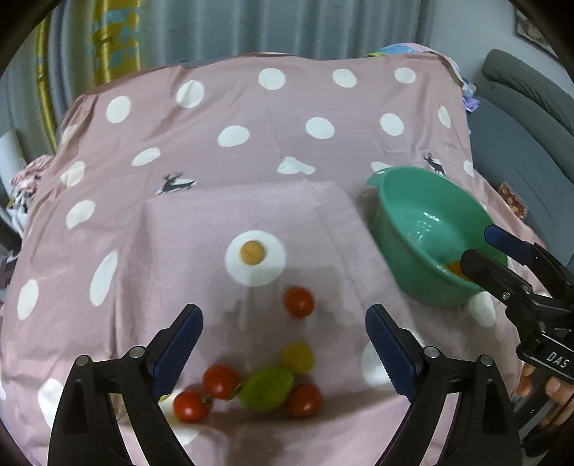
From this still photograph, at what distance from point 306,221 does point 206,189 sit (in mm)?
139

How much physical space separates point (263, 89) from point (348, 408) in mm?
590

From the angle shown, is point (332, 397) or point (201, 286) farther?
point (201, 286)

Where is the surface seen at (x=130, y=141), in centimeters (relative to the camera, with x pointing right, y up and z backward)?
(-36.4, 24.3, -38.3)

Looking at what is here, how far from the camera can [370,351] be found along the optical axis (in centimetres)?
17.4

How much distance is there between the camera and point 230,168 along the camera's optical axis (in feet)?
1.186

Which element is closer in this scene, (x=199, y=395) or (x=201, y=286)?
(x=199, y=395)

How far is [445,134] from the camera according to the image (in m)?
0.439

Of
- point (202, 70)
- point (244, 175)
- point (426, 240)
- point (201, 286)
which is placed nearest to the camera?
point (201, 286)

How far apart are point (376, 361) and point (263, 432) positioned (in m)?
0.114

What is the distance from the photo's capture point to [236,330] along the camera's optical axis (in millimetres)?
192

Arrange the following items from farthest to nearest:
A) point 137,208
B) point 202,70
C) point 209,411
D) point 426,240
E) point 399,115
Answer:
point 399,115 > point 202,70 > point 426,240 > point 137,208 > point 209,411

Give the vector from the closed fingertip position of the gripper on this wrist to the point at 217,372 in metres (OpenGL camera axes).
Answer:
(-0.052, -0.065, -0.016)

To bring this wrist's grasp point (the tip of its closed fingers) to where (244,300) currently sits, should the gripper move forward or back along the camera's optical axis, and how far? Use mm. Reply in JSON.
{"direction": "forward", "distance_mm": 83}

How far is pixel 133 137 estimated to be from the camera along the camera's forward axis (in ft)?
1.257

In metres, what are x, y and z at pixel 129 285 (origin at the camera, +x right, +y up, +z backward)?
(-0.159, -0.042, -0.183)

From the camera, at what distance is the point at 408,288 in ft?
0.687

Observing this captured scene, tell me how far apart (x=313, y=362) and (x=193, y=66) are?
61.1 cm

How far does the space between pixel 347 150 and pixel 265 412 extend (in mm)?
474

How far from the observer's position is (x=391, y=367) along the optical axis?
7.4 centimetres

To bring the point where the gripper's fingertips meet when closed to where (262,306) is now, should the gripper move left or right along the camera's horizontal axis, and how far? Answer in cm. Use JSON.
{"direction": "left", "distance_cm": 2.2}

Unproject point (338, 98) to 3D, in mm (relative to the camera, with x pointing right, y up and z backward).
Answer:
(137, 376, -463)

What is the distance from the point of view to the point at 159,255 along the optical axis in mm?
227

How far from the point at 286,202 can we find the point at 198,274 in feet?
0.466

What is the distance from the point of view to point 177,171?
35.2 centimetres

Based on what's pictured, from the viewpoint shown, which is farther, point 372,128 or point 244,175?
point 372,128

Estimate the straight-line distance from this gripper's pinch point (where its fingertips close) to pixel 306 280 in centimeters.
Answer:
10.1
